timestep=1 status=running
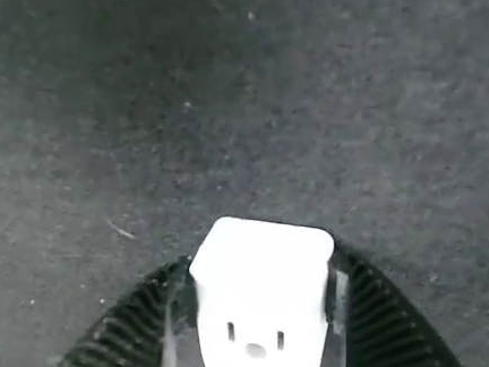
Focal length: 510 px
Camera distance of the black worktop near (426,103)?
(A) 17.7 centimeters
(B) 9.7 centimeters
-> (B) 9.7 centimeters
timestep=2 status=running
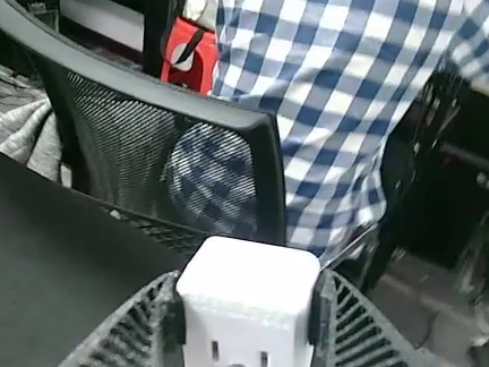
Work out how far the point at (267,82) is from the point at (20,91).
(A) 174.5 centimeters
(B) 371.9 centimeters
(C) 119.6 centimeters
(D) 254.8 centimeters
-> (A) 174.5 centimeters
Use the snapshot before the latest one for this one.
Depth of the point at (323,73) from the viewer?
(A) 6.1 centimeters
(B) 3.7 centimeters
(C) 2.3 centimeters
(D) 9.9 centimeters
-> (D) 9.9 centimeters
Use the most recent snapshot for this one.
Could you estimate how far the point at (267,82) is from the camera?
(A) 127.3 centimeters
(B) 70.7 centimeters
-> (B) 70.7 centimeters
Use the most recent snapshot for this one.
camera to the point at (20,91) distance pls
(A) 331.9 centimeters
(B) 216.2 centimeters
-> (B) 216.2 centimeters
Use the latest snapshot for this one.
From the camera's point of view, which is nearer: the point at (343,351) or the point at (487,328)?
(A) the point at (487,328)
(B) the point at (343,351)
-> (B) the point at (343,351)
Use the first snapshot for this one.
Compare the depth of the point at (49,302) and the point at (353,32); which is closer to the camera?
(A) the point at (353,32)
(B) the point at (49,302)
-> (A) the point at (353,32)
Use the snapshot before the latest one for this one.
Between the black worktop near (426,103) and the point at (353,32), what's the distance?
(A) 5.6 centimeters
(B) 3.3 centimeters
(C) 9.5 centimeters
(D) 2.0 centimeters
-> (D) 2.0 centimeters
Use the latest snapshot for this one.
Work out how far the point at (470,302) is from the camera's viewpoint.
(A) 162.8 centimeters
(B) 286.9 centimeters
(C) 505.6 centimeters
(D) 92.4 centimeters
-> (A) 162.8 centimeters
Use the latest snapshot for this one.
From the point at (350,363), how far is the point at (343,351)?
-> 0.3 centimeters
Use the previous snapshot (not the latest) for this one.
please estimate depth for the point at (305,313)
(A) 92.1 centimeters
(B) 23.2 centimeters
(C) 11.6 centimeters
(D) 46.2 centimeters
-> (C) 11.6 centimeters
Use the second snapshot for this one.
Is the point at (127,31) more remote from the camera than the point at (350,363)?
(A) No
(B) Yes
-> (B) Yes
